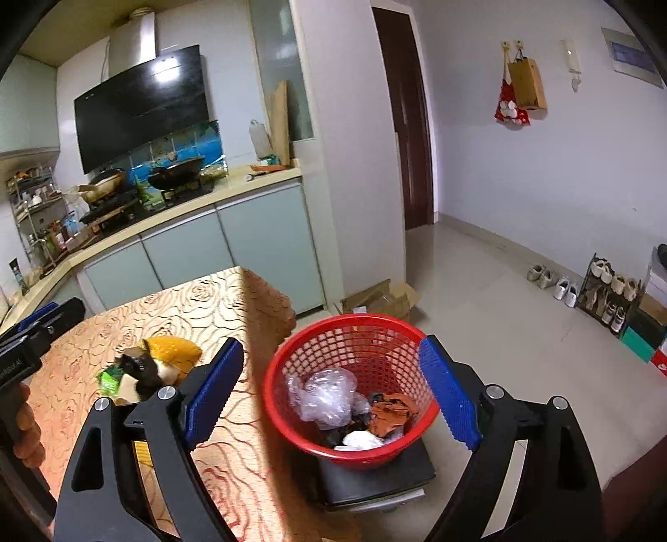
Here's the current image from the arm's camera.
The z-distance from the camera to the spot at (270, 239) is 1.115 m.
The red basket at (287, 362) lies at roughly 0.314 m from the camera.
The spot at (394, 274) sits 1.145 m from the camera.
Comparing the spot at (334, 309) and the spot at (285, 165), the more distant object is the spot at (334, 309).
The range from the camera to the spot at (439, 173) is 2.036 m.
